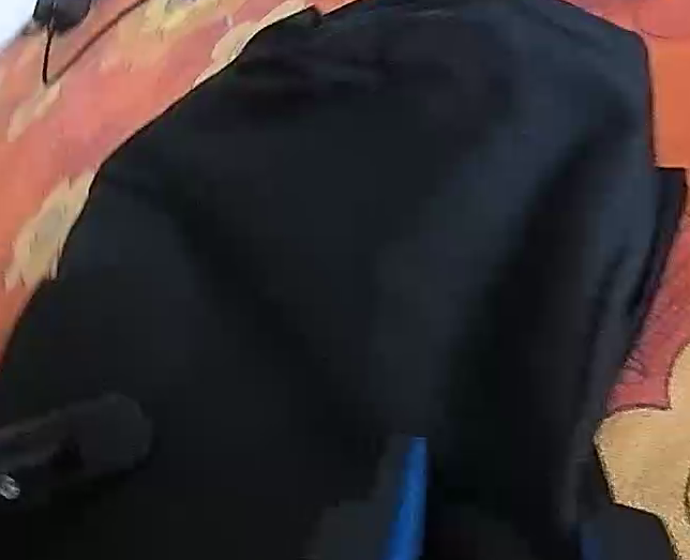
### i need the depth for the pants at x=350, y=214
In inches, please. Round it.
6

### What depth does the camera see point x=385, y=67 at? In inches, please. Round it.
6

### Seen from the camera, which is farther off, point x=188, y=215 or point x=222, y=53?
point x=222, y=53

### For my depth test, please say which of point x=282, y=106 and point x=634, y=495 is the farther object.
point x=282, y=106

